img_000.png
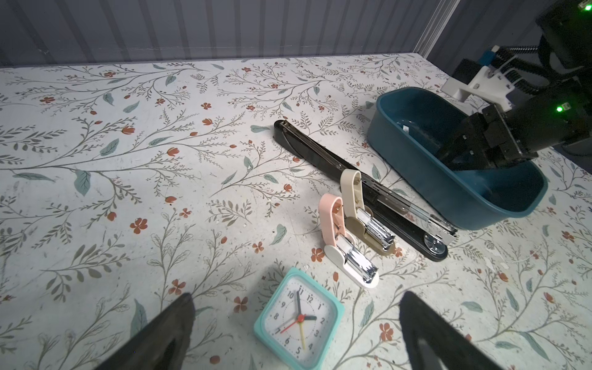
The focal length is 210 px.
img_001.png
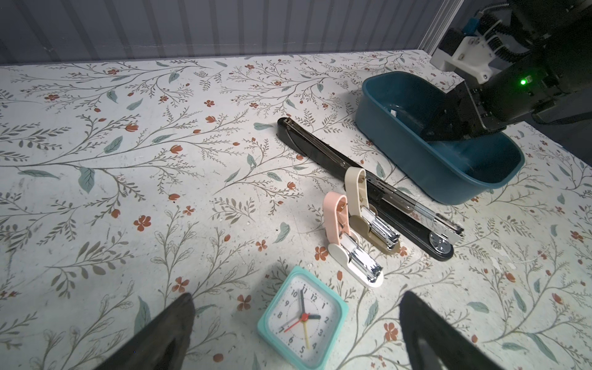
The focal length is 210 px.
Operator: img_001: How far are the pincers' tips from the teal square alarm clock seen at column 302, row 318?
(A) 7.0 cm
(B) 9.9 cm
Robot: B
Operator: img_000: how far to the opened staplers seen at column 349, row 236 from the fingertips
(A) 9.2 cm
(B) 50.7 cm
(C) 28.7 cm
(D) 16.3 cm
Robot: D
